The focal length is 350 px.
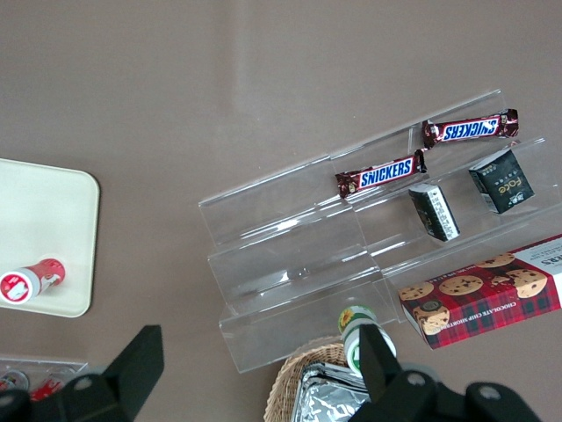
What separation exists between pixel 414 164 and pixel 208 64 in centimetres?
35.6

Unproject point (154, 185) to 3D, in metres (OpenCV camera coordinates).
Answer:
(-0.220, -0.037, 0.580)

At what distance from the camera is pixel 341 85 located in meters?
0.560

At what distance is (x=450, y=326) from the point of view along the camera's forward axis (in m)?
0.381

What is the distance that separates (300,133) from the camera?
1.863 ft

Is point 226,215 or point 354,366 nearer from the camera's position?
point 354,366

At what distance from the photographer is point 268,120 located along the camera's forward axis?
56.6 cm

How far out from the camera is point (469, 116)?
560 mm

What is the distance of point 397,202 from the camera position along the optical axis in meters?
0.578

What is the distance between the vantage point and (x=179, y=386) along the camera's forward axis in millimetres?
620

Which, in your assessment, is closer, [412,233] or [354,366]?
[354,366]

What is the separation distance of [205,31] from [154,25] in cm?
8.0

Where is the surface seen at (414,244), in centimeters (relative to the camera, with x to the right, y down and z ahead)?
(21.2, 6.0, 57.9)

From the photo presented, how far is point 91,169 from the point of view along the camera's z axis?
0.578 meters

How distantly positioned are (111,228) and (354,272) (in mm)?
404

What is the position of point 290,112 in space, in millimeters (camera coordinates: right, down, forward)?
(6, -156, 564)

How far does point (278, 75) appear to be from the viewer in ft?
1.833

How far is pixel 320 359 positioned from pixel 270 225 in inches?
9.39

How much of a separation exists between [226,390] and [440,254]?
1.417 feet

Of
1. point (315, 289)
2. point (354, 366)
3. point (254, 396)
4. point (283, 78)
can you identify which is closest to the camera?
point (354, 366)

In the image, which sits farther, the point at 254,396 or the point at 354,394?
the point at 254,396

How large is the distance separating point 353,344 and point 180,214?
1.203 ft

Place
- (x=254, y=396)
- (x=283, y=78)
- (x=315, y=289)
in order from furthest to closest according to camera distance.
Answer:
(x=254, y=396), (x=283, y=78), (x=315, y=289)
